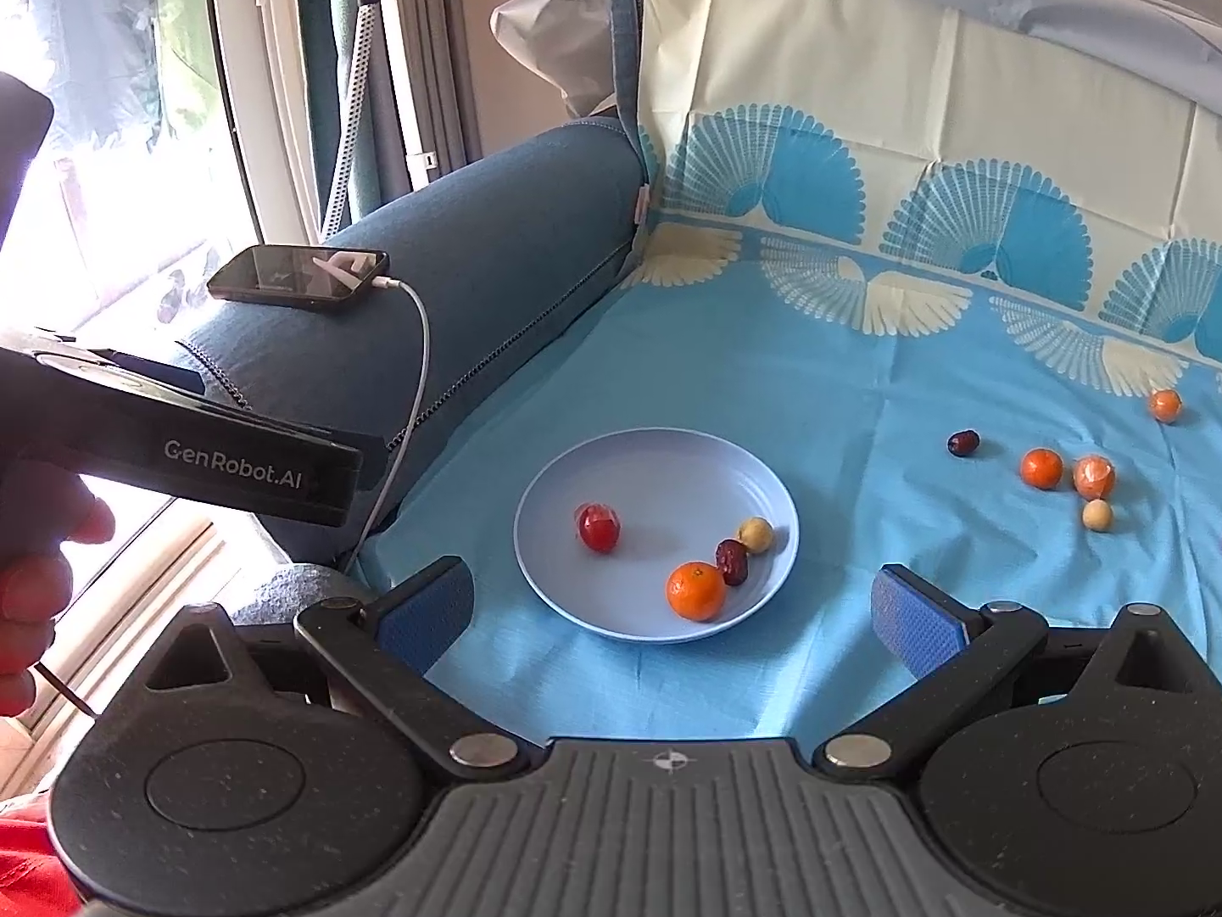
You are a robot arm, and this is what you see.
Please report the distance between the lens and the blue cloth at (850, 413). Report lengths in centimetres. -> around 57 centimetres
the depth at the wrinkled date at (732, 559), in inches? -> around 16 inches
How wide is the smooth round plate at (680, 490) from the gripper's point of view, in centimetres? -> around 20 centimetres
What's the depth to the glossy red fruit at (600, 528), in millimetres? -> around 432 millimetres
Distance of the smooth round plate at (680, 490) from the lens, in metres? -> around 0.49 metres
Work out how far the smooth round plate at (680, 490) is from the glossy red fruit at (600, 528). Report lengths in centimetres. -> around 8 centimetres
